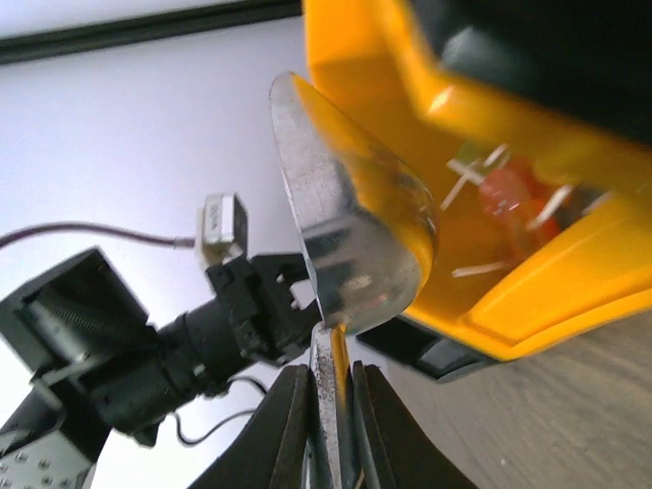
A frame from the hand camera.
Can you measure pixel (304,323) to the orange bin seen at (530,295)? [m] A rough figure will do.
0.16

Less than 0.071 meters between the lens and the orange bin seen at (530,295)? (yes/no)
no

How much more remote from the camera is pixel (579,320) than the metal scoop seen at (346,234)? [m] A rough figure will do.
0.03

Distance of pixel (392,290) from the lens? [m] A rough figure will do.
0.10

